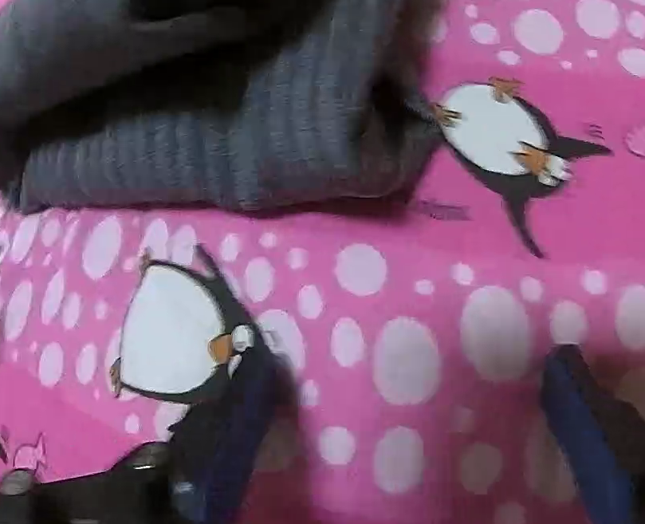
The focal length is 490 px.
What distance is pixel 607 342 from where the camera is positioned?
10.3 centimetres

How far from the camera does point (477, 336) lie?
0.377ft

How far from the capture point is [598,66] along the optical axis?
0.14 metres

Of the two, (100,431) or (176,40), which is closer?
(176,40)

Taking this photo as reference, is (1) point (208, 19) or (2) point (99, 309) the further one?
(2) point (99, 309)

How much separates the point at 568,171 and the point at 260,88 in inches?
3.53

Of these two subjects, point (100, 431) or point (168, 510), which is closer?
point (168, 510)

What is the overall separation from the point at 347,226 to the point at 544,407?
0.07 m

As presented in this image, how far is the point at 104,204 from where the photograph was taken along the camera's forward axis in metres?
0.17

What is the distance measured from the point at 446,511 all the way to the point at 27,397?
0.14 metres

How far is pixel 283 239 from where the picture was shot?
0.14 metres

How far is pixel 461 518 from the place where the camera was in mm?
98

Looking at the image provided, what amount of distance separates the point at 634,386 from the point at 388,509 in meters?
0.06

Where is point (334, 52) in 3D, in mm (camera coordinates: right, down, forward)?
(2, -54, 119)

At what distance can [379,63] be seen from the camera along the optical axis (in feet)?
0.39

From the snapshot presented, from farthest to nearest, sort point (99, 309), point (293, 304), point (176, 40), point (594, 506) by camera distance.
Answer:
point (99, 309) > point (293, 304) > point (176, 40) > point (594, 506)

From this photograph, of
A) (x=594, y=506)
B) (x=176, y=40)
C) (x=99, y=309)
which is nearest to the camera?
(x=594, y=506)

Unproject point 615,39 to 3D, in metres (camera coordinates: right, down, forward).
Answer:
(0.102, -0.079, 0.139)

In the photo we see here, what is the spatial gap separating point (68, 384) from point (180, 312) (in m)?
0.05

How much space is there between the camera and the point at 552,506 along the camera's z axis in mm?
92

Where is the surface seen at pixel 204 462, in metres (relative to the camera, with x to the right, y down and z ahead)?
(-0.022, 0.035, 0.080)

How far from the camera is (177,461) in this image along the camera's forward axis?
80 millimetres

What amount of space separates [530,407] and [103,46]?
0.14 meters
